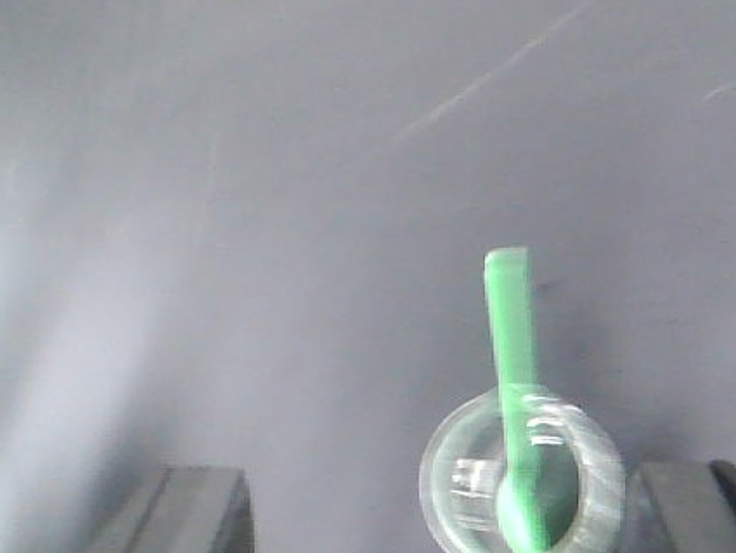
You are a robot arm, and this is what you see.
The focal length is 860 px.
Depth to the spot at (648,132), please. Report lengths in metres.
It's roughly 0.297 m from the lens.

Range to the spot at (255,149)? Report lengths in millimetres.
About 352 mm.

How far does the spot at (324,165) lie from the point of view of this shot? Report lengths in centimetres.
I'd say 33.8 cm.

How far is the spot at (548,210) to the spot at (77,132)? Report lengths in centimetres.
Somewhere around 21.1 cm.

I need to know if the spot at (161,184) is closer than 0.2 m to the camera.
no

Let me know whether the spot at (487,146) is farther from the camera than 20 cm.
yes

